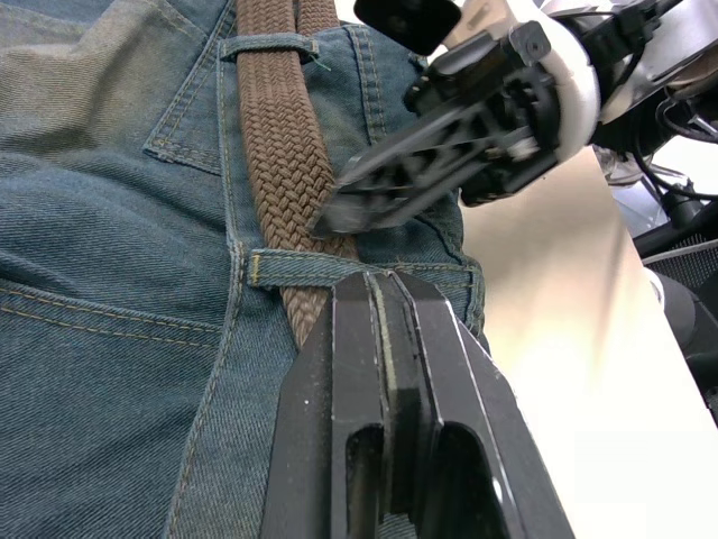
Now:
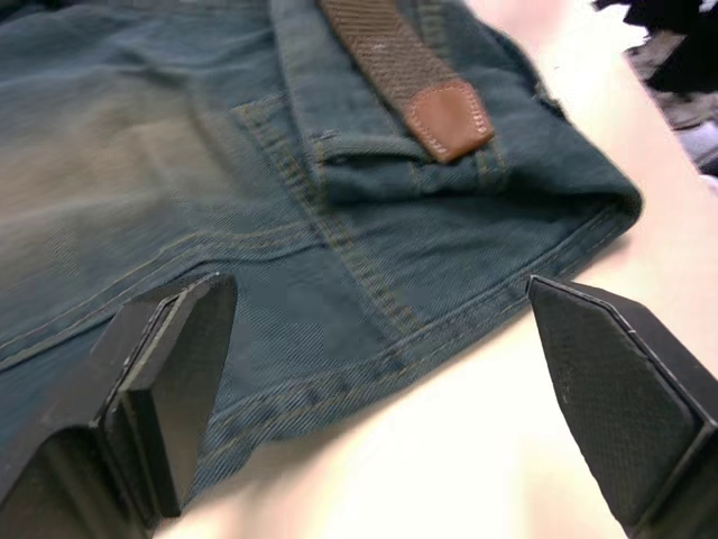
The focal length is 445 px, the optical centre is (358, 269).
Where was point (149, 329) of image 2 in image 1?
on the gripper
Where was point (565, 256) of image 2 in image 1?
hidden
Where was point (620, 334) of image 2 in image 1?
on the gripper
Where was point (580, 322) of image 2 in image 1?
on the gripper
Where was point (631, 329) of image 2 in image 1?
on the gripper
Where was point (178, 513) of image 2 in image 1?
on the gripper
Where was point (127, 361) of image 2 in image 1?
on the gripper
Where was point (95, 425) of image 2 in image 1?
on the gripper
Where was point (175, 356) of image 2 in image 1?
on the gripper
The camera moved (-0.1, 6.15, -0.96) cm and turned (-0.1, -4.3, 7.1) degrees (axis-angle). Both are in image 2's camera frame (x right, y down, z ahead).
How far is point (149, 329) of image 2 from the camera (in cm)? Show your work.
In image 1: it moves with the camera, so can't triangulate
Depth by eye ~ 6.7 cm
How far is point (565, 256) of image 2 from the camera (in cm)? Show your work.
In image 1: hidden, so can't triangulate
Depth by eye ~ 17.7 cm
